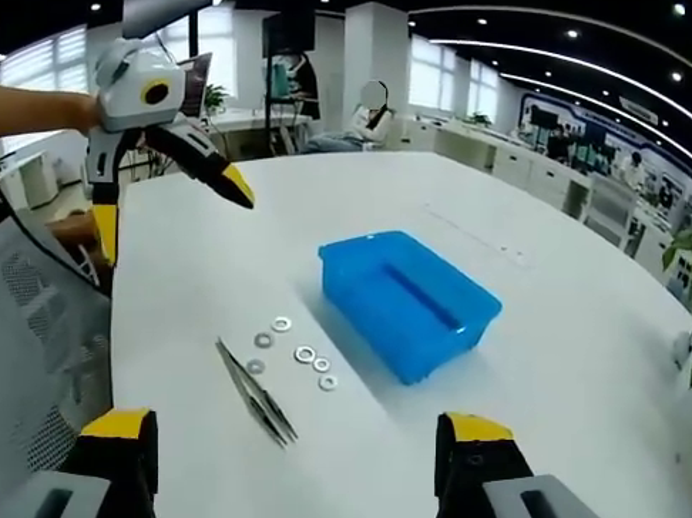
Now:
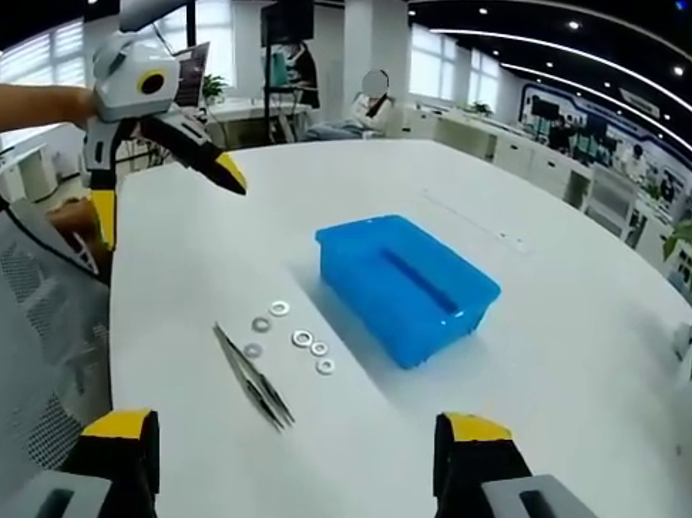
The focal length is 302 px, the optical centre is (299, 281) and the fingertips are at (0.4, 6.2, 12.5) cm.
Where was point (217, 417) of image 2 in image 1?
[219, 432]
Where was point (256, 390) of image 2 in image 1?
[259, 407]
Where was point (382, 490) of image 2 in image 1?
[383, 503]
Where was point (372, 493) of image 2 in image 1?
[373, 506]
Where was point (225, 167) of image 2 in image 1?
[232, 180]
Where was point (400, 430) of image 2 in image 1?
[401, 445]
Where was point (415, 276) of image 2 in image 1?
[417, 292]
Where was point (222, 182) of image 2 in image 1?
[229, 195]
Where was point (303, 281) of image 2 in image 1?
[306, 296]
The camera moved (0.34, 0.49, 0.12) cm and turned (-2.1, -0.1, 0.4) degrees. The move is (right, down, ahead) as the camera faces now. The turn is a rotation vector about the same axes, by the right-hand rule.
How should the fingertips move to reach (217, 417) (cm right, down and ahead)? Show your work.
Same point in image 1: (219, 432)
Lens distortion: too large to triangulate
Estimated depth: about 20.2 cm
Right of the camera: about -6.1 cm
Down from the camera: about 10.1 cm
From the fingertips = (right, down, depth) - fingertips = (-6.1, 10.1, 20.2) - (0.4, 6.2, 12.5) = (-6.5, 3.9, 7.7) cm
Would the fingertips close on that exact spot? no
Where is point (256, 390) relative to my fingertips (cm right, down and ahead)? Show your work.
Same point in image 1: (259, 407)
Lens distortion: small
With the camera's turn undone = (259, 407) rotated by (2.1, 0.1, -0.4) degrees = (261, 394)
Shift in x = 261 - 256 = 5 px, too small to triangulate
Estimated depth: about 22.3 cm
Right of the camera: about -3.4 cm
Down from the camera: about 8.6 cm
From the fingertips = (right, down, depth) - fingertips = (-3.4, 8.6, 22.3) - (0.4, 6.2, 12.5) = (-3.8, 2.4, 9.8) cm
Would the fingertips close on that exact spot? no
